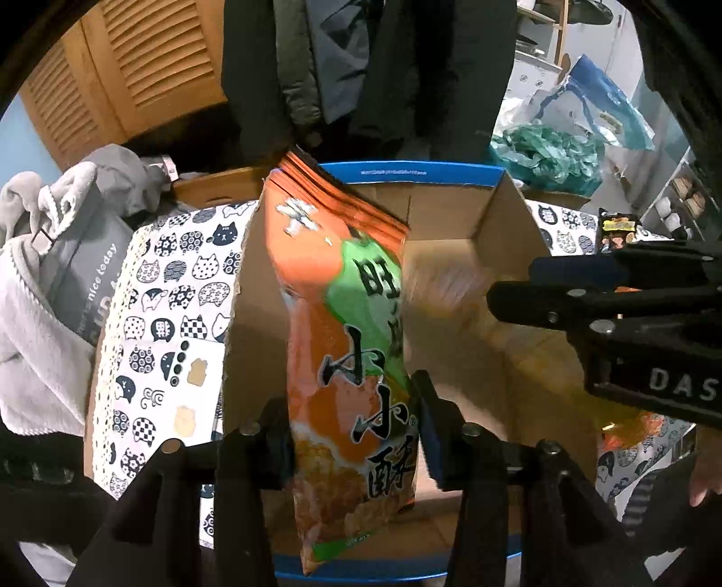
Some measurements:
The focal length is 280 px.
Q1. What's the depth of the shared cardboard box at (504, 217) in this frame?
[a] 47.8 cm
[b] 23.1 cm
[c] 11.2 cm
[d] 98.6 cm
A1. b

Q2. I wonder if the point at (319, 437) is further away from the camera than the point at (417, 268).
[a] No
[b] Yes
A2. a

Q3. What depth does the camera see the orange snack bag at (347, 343) at?
[a] 5.0 cm
[b] 8.5 cm
A3. b

Q4. the depth at the point at (418, 398)?
[a] 30.4 cm
[b] 52.9 cm
[c] 17.4 cm
[d] 10.0 cm
A4. d

Q5. Quick one: depth of the point at (150, 155)?
[a] 38.6 cm
[b] 83.8 cm
[c] 56.9 cm
[d] 123.4 cm
A5. c

